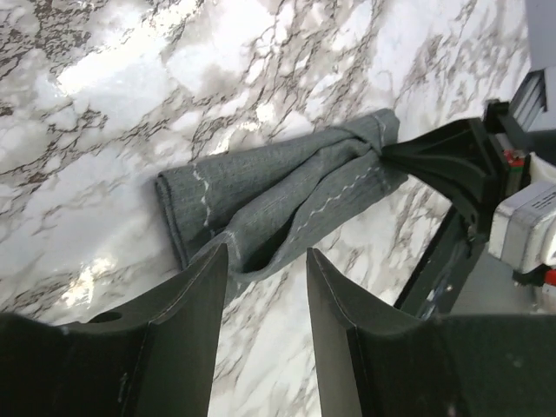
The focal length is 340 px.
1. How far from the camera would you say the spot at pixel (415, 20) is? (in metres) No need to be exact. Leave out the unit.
0.37
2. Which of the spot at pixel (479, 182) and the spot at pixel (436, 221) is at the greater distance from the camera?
spot at pixel (436, 221)
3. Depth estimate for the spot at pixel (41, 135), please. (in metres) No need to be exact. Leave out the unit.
0.17
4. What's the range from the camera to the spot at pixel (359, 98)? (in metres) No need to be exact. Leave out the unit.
0.33
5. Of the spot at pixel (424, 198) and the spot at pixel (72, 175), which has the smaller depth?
spot at pixel (72, 175)
